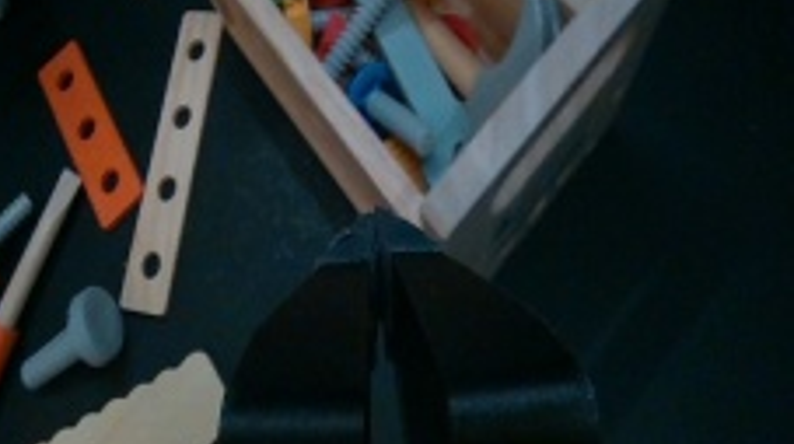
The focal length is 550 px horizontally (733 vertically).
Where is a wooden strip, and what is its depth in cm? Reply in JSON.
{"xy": [152, 256], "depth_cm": 32.6}
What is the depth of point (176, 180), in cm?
33.3
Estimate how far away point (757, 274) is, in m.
0.262
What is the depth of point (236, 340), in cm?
30.1
